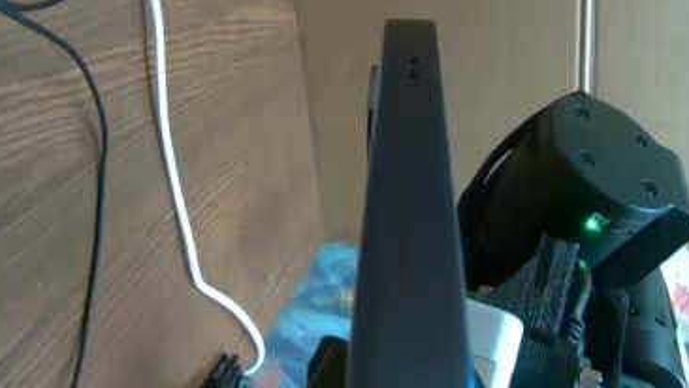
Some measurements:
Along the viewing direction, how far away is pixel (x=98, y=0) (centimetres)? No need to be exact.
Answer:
about 51 centimetres
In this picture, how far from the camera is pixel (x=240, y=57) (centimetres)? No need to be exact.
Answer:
about 76 centimetres
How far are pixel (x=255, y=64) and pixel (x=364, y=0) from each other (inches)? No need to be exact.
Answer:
about 9 inches
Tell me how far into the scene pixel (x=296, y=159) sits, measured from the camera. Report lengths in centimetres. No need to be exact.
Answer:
about 96 centimetres
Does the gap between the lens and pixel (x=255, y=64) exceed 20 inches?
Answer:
yep
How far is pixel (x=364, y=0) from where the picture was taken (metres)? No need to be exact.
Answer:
about 0.92 metres
